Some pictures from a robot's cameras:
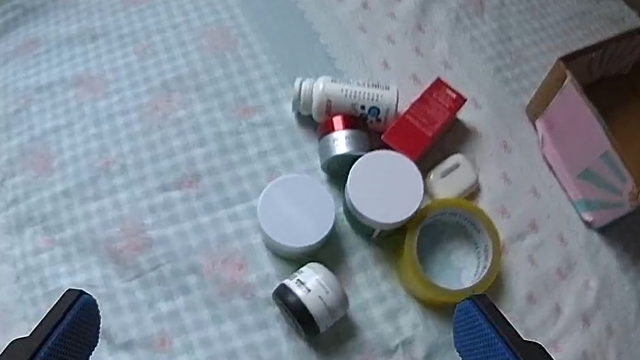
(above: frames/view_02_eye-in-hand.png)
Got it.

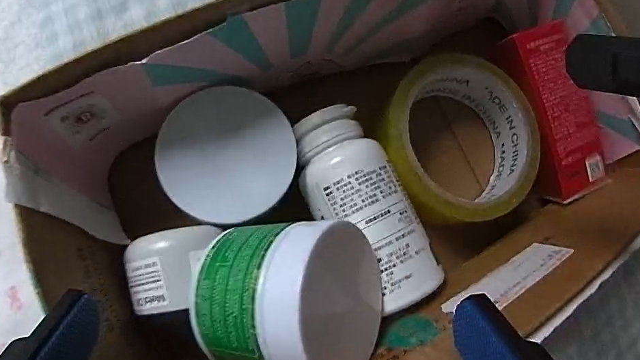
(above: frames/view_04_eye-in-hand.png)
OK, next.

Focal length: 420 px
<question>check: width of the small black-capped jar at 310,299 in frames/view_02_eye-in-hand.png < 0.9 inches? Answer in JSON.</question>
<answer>{"value": false}</answer>
